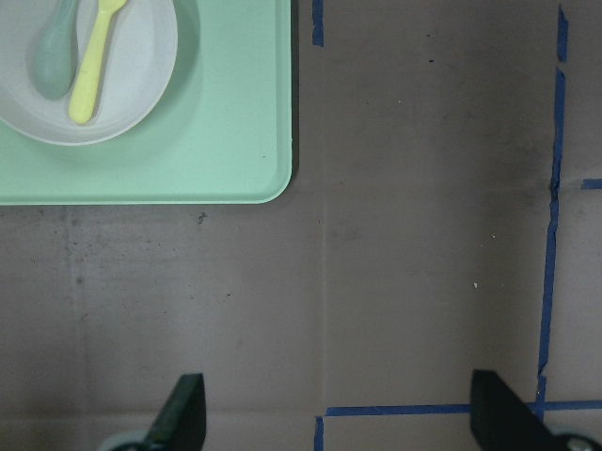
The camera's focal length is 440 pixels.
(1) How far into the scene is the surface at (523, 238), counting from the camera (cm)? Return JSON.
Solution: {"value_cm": 44.2}
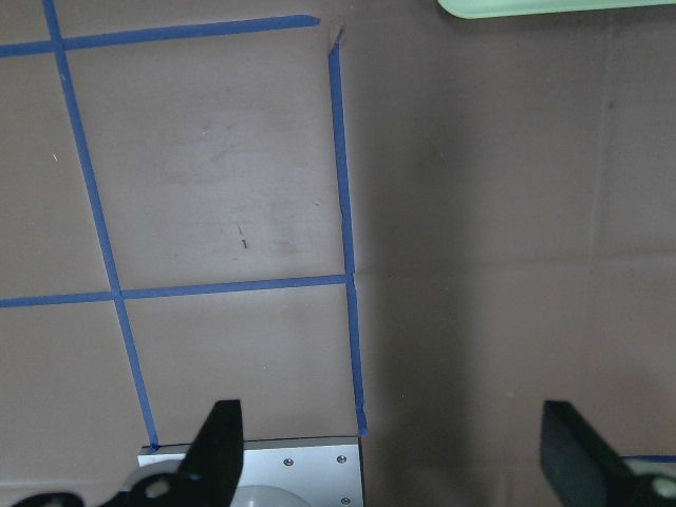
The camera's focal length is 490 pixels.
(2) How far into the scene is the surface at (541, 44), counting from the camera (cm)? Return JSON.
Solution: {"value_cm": 42.7}
